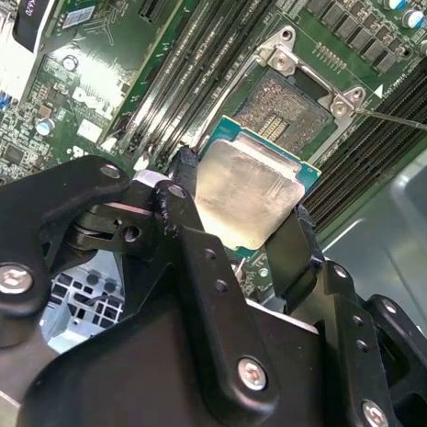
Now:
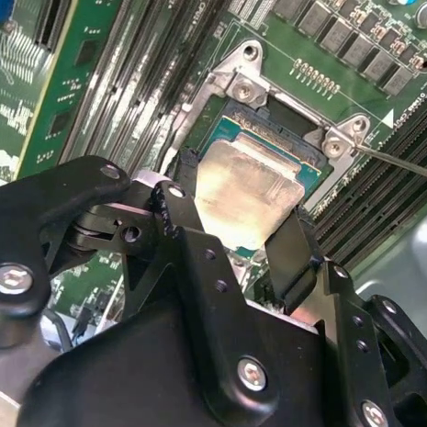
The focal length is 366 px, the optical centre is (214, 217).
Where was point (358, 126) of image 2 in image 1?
[357, 95]
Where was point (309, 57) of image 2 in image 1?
[327, 41]
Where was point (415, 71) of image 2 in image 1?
[399, 57]
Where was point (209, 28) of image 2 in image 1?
[261, 15]
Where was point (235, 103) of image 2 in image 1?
[272, 71]
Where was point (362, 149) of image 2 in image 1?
[359, 111]
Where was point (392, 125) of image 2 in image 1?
[381, 96]
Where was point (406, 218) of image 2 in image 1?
[387, 168]
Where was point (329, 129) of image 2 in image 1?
[336, 95]
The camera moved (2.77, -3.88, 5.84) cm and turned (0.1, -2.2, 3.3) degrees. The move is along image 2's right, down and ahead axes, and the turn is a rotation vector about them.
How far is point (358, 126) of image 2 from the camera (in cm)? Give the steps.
Same point in image 1: (357, 95)
Lens distortion: small
Without the rotation = (357, 95) rotated by (-0.1, 2.2, -3.3) degrees = (366, 85)
Parallax in y = 85 - 126 = -41 px
Pixels from centre = 85 - 217 = -132 px
Depth = (focal length · move down - pixels from centre · move ahead) / parallax = (366 · (-3.88) - (-132) · 5.84) / (-41) = (-1420.08 - (-770.88)) / (-41) = -649.2 / (-41) = 15.8 cm
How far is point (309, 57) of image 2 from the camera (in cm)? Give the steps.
Same point in image 1: (327, 41)
Lens distortion: small
Without the rotation = (327, 41) rotated by (-0.1, 2.2, -3.3) degrees = (332, 33)
Parallax in y = 33 - 57 = -24 px
Pixels from centre = 33 - 217 = -184 px
Depth = (focal length · move down - pixels from centre · move ahead) / parallax = (366 · (-3.88) - (-184) · 5.84) / (-24) = (-1420.08 - (-1074.56)) / (-24) = -345.52 / (-24) = 14.4 cm
